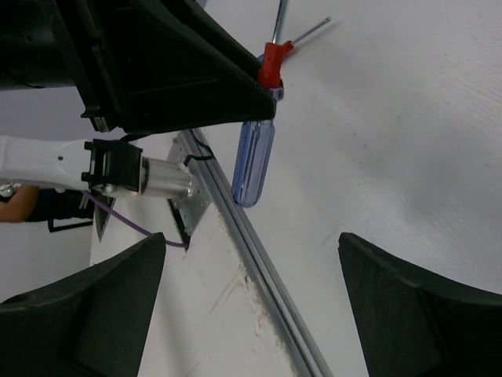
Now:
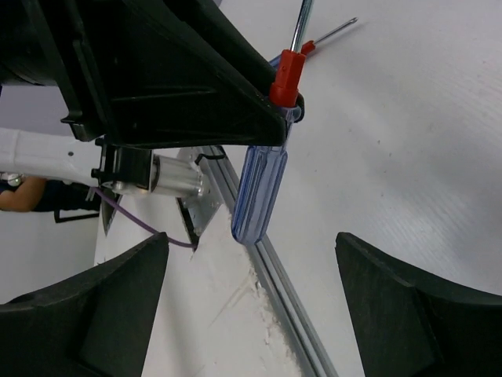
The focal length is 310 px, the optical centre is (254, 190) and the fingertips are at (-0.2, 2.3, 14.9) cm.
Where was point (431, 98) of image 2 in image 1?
[399, 90]
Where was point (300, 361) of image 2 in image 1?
[289, 350]
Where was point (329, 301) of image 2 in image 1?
[315, 291]
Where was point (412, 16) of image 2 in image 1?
[380, 14]
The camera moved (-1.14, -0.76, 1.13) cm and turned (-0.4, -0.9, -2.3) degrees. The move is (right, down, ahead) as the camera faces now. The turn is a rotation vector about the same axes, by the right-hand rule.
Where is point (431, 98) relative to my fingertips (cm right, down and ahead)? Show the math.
In image 1: (399, 90)
Lens distortion: small
Corrected for the turn = (399, 90) rotated by (0.4, 0.9, 2.3) degrees = (409, 93)
Parallax in x = 409 − 431 = -22 px
Pixels from centre = 409 − 254 = 155 px
Depth = (focal length × move right − pixels from centre × move ahead) ÷ parallax = (310 × (-1.14) − 155 × 1.13) ÷ (-22) = (-353.4 − 175.15) ÷ (-22) = -528.55 ÷ (-22) = 24.0 cm
Right of the camera = (x − centre x) × depth ÷ focal length = (431 − 254) × 24.0 ÷ 310 = 13.7 cm
Down from the camera = (y − centre y) × depth ÷ focal length = (98 − 190) × 24.0 ÷ 310 = -7.1 cm
From the fingertips = (right, down, depth) − fingertips = (13.7, -7.1, 24.0) − (-0.2, 2.3, 14.9) = (13.9, -9.4, 9.1) cm
If I closed now, would that point be between the fingertips? no
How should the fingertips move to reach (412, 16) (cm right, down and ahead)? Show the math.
In image 1: (380, 14)
Lens distortion: small
Corrected for the turn = (380, 14) rotated by (0.4, 0.9, 2.3) degrees = (393, 15)
Parallax in x = 393 − 412 = -19 px
Pixels from centre = 393 − 254 = 139 px
Depth = (focal length × move right − pixels from centre × move ahead) ÷ parallax = (310 × (-1.14) − 139 × 1.13) ÷ (-19) = (-353.4 − 157.07) ÷ (-19) = -510.47 ÷ (-19) = 26.9 cm
Right of the camera ≈ 14.0 cm
Down from the camera ≈ -15.4 cm
From the fingertips = (right, down, depth) − fingertips = (14.0, -15.4, 26.9) − (-0.2, 2.3, 14.9) = (14.2, -17.7, 12.0) cm
If I closed now, would that point be between the fingertips? no
